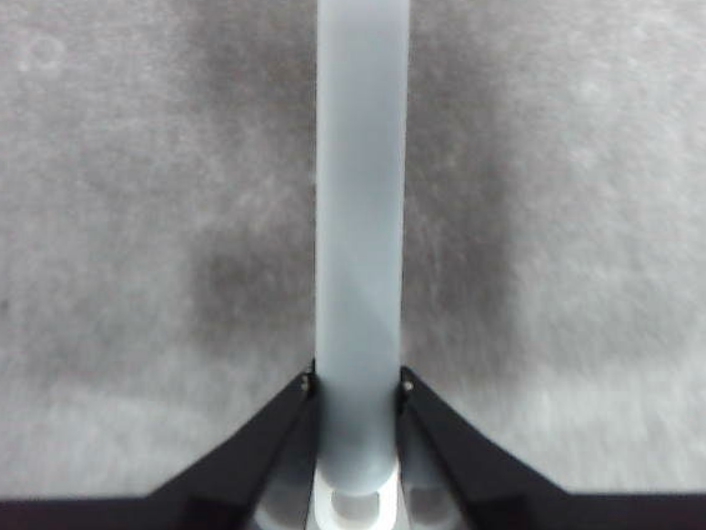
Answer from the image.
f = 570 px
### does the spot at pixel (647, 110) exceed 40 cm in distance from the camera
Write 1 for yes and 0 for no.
0

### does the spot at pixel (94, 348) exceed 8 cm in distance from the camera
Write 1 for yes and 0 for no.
1

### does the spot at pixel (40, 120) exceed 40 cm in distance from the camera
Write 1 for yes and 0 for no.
0

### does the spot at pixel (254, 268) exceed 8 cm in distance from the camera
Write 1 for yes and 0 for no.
1

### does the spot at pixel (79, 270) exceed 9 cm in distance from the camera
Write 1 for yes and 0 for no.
1

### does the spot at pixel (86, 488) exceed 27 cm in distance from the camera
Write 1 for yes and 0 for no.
0

